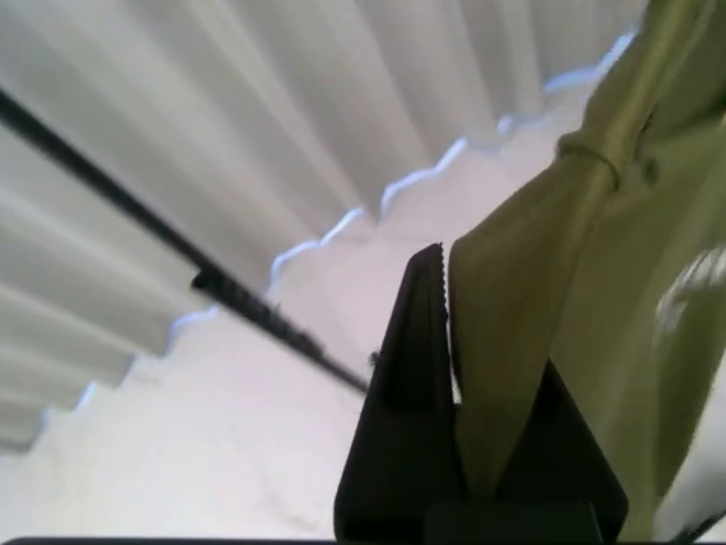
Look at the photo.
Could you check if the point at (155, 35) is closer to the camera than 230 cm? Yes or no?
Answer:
yes
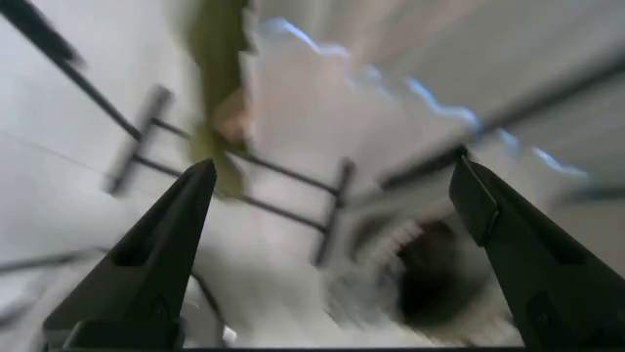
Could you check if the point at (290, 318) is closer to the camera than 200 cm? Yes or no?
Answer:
yes
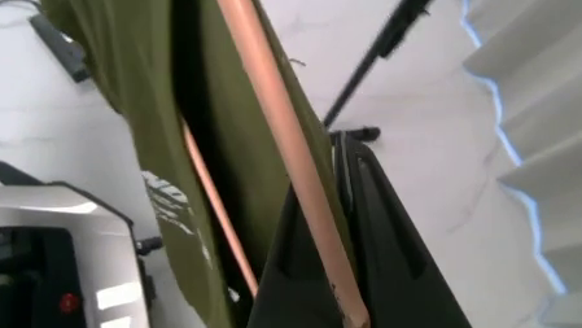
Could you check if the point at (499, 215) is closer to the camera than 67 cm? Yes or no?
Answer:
no
